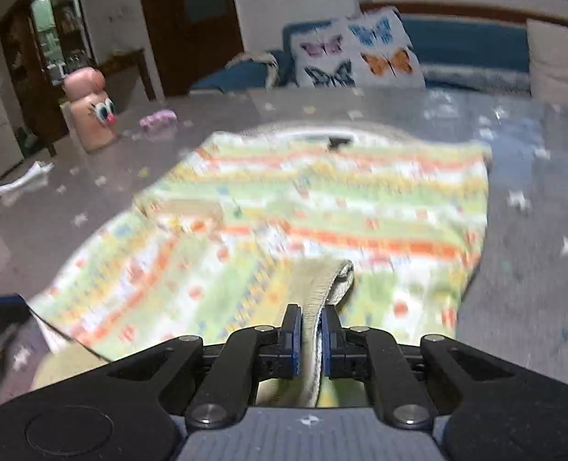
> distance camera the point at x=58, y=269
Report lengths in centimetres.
That's 27.9cm.
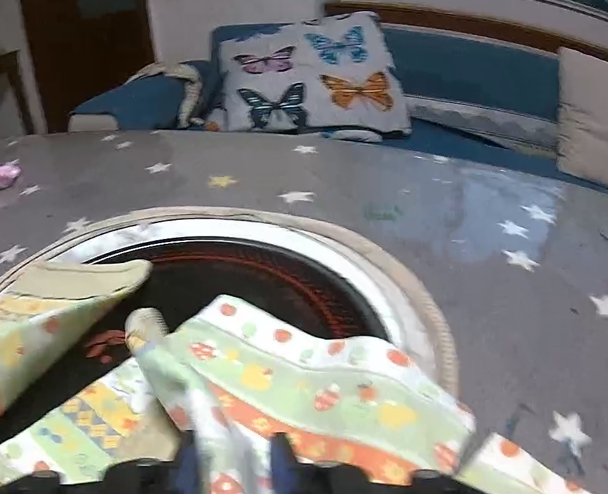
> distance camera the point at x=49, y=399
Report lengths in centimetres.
That's 19.1cm.
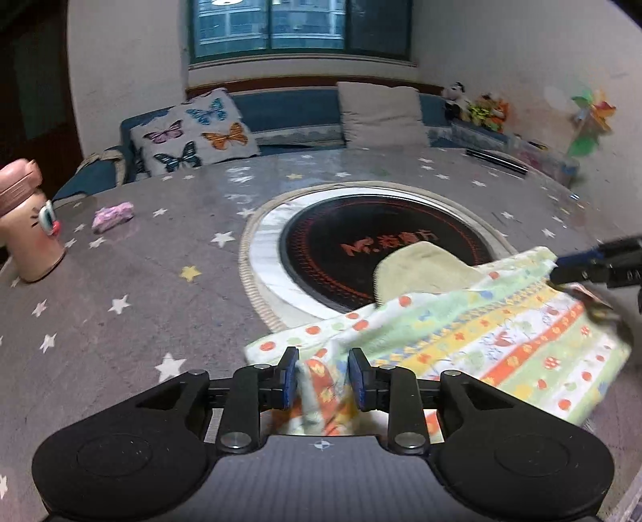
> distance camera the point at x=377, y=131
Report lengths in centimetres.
That's 165.3cm.
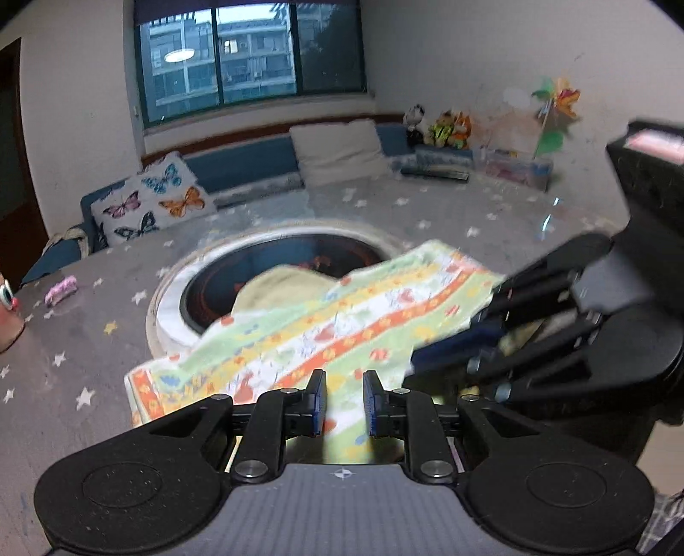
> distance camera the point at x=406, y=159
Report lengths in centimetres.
That's 209.2cm.
